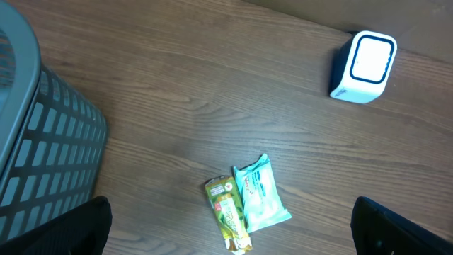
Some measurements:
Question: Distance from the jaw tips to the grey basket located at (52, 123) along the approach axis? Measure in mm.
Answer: around 154 mm

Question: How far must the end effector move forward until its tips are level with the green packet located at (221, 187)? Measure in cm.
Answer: around 25.5 cm

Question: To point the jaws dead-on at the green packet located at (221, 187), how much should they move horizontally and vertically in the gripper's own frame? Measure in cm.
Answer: 1.2 cm to the left, then 20.6 cm down

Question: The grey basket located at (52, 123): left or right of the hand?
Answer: left

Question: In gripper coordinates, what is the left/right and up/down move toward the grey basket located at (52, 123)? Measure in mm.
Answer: 191 mm to the left, then 32 mm down

